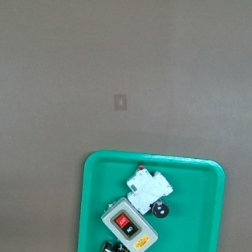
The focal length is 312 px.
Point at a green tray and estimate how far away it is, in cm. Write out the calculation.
Position in the image: (207, 216)
Endpoints: (78, 232), (216, 245)
Size in the image = sqrt((216 - 78)^2 + (245 - 232)^2) = 139 px
True size: about 26.4 cm
Depth = focal length * true size / size in the image = 312 * 26.4 / 139 = 59.3 cm
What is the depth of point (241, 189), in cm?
61.1
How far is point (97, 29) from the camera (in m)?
0.574
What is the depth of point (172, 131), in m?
0.596
